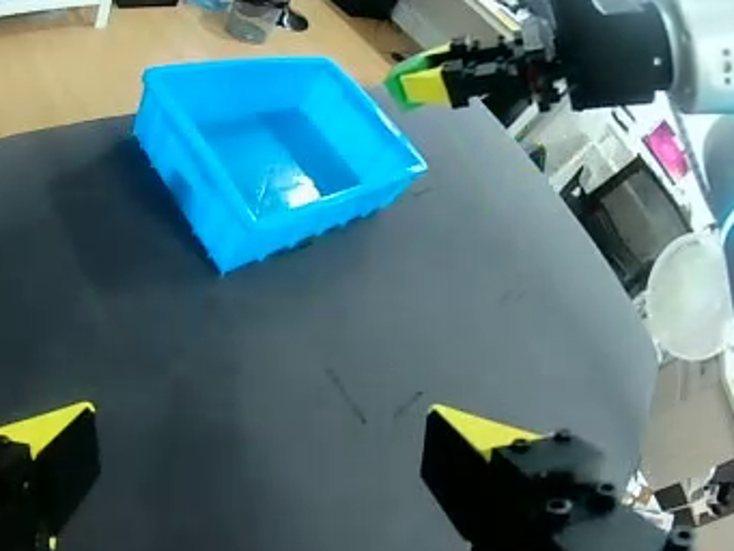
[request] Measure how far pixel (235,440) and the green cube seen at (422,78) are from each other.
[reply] approximately 26.3 centimetres
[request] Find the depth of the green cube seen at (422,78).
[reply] approximately 28.0 centimetres
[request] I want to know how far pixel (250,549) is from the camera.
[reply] approximately 23.3 centimetres
